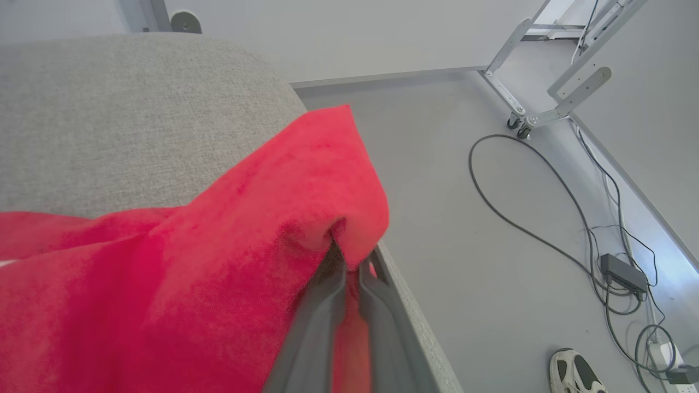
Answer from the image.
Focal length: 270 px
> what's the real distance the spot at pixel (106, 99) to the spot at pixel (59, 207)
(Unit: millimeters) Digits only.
92
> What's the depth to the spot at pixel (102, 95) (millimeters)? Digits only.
195
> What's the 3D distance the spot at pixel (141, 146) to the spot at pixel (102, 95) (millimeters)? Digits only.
61
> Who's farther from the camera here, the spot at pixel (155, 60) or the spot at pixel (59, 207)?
spot at pixel (155, 60)
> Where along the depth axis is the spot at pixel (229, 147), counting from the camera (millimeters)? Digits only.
202
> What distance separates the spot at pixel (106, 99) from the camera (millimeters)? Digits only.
194
